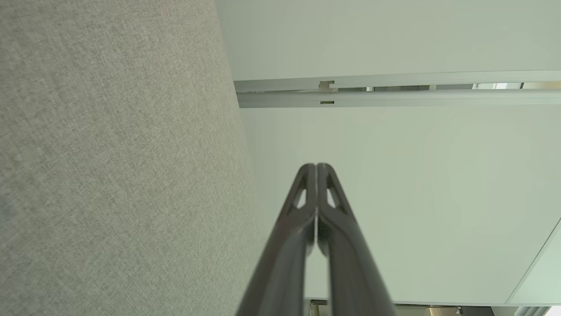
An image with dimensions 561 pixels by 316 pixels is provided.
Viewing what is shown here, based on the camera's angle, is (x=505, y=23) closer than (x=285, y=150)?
Yes

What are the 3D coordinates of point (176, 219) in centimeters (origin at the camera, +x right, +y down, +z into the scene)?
(-8.8, 5.3, 24.9)

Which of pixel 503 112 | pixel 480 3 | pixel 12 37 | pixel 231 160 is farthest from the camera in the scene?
pixel 503 112

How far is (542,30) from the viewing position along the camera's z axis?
519mm

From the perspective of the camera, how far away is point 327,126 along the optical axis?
748mm

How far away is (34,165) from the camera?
0.143m

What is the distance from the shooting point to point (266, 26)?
24.60 inches

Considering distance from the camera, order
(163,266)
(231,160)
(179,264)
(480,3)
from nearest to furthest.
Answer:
(163,266) → (179,264) → (231,160) → (480,3)

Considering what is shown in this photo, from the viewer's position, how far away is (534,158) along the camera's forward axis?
2.281 feet

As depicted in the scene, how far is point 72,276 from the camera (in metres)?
0.161

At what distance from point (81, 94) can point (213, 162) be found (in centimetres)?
16.3

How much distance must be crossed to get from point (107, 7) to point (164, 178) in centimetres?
12.4

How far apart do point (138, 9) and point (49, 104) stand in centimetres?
9.9

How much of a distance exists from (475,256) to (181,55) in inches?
45.96

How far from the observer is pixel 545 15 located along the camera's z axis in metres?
0.503

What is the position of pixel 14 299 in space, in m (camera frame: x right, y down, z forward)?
(-0.123, 0.065, 0.134)

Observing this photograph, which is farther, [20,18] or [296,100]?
[296,100]

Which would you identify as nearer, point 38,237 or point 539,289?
point 38,237

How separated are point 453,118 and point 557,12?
0.957ft

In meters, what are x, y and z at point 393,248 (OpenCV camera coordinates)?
(0.425, 0.338, 1.006)

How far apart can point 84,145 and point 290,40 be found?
0.551m

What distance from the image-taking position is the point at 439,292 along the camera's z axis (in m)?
1.123

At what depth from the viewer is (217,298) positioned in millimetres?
322
